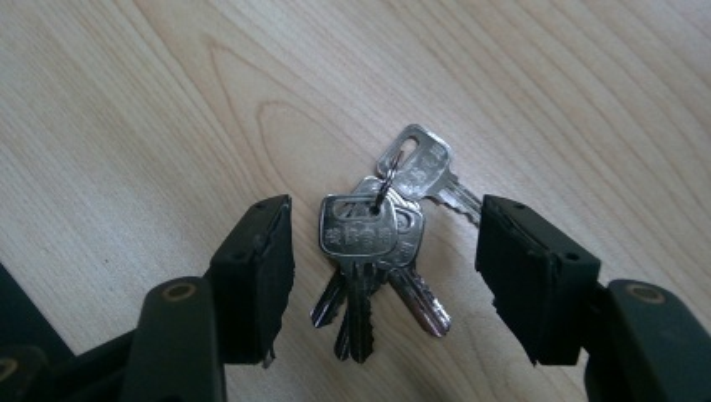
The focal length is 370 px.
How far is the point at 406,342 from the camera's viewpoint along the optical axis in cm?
12.0

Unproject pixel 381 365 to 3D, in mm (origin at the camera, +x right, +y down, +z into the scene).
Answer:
(9, 54, 119)

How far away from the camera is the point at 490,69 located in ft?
0.421

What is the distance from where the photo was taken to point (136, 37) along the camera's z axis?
128mm

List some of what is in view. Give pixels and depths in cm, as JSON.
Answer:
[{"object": "light wood tabletop", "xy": [151, 109], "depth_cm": 12.5}]

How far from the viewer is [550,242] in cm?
7.4

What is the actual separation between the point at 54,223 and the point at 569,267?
151mm

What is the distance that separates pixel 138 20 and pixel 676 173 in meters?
0.197

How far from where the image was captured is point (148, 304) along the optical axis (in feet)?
0.206

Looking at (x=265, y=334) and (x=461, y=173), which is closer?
(x=265, y=334)

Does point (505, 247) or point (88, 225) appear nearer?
point (505, 247)

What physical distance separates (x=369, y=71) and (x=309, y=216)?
55mm

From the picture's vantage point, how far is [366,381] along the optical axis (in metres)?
0.119

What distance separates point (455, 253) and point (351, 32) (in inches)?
3.36

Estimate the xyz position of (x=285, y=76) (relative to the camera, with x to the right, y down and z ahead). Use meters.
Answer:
(-0.024, -0.043, 0.127)

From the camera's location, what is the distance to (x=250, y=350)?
0.070 meters

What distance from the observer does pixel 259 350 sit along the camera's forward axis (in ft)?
0.230
